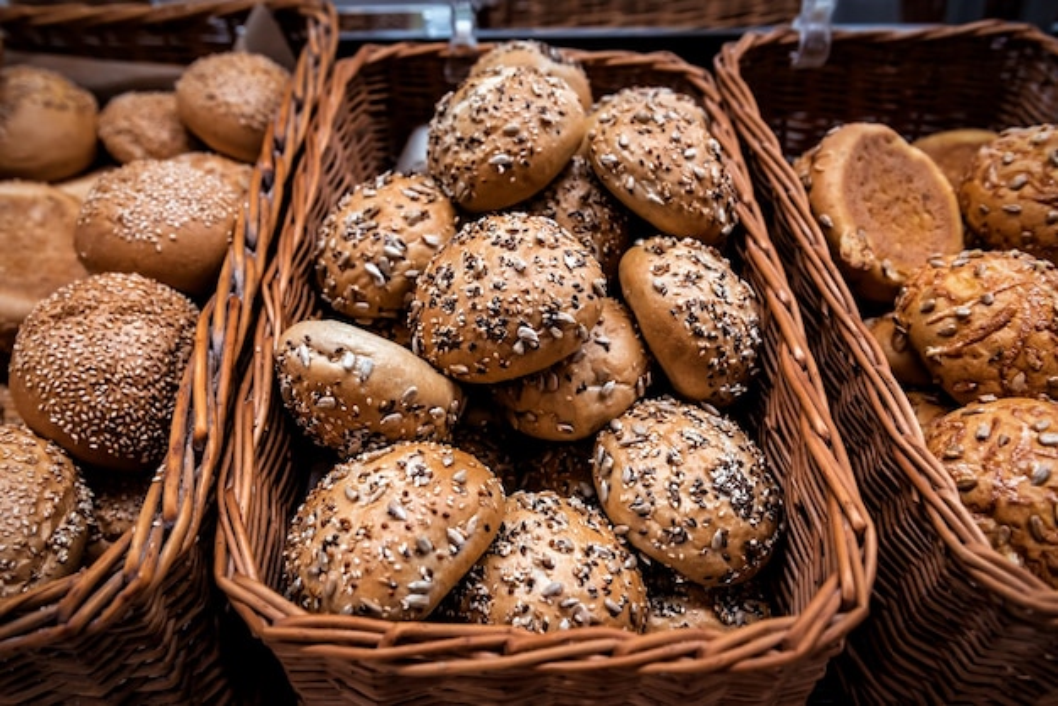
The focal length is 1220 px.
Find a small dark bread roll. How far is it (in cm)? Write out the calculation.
Pixel: (391, 531)
Edges: (286, 585), (497, 478)
Span in the image = sqrt((497 - 286)^2 + (585 - 478)^2) = 237 px
Actual span: about 9.8 cm
Distance = focal length * actual span / span in the image = 1220 * 9.8 / 237 = 50.4 cm
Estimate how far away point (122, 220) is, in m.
0.65
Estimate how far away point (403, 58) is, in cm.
74.0
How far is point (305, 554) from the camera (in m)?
0.51
